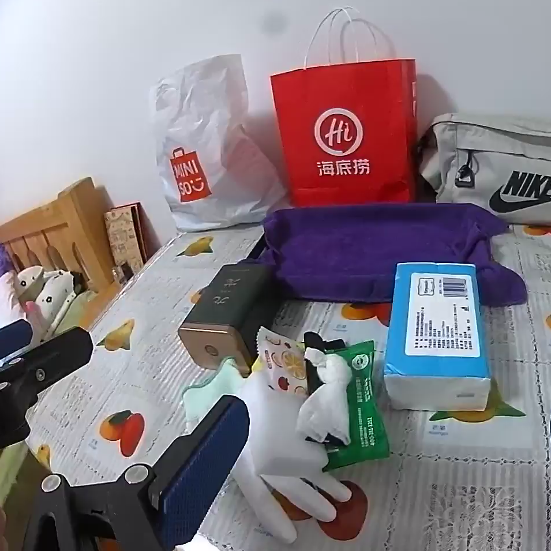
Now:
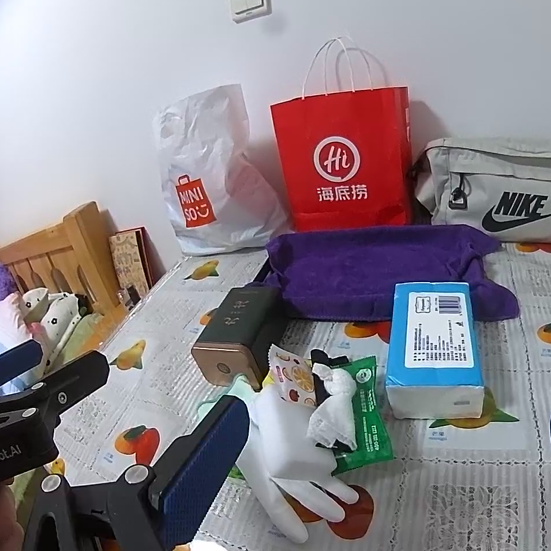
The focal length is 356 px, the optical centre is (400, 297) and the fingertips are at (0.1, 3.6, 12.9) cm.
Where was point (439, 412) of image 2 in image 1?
[440, 404]
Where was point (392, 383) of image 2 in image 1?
[391, 372]
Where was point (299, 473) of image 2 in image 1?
[288, 469]
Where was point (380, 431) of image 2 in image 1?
[376, 424]
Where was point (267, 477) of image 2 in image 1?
[254, 472]
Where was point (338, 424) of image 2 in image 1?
[331, 417]
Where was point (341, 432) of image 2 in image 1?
[334, 425]
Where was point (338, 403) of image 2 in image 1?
[332, 393]
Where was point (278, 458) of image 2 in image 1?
[265, 452]
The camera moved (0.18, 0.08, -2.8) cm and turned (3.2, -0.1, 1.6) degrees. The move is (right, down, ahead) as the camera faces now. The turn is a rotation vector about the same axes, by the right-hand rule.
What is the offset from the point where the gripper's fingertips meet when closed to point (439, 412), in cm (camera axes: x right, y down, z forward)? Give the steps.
In image 1: (440, 404)
Lens distortion: too large to triangulate
Depth by eye ≈ 32.8 cm
Right of the camera ≈ 3.7 cm
Down from the camera ≈ 11.1 cm
Offset = (right, down, depth) - fingertips = (3.7, 11.1, 32.8) - (0.1, 3.6, 12.9) = (3.6, 7.5, 19.9) cm
Between the fingers? no
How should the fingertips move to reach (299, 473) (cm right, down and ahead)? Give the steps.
In image 1: (288, 469)
Lens distortion: large, but it mostly cancels out here
Corrected for the turn = (288, 469) rotated by (-3.2, 0.1, -1.6) degrees = (291, 497)
Disparity in y = 497 - 473 = 24 px
Pixels from centre = 497 - 297 = 200 px
Depth = (focal length * move down - pixels from centre * move ahead) / disparity = (356 * 0.08 - 200 * (-2.8)) / 24 = (28.48 - (-560)) / 24 = 588.48 / 24 = 24.5 cm
Right of the camera ≈ -7.9 cm
Down from the camera ≈ 13.8 cm
Offset = (right, down, depth) - fingertips = (-7.9, 13.8, 24.5) - (0.1, 3.6, 12.9) = (-8.0, 10.2, 11.6) cm
Between the fingers? no
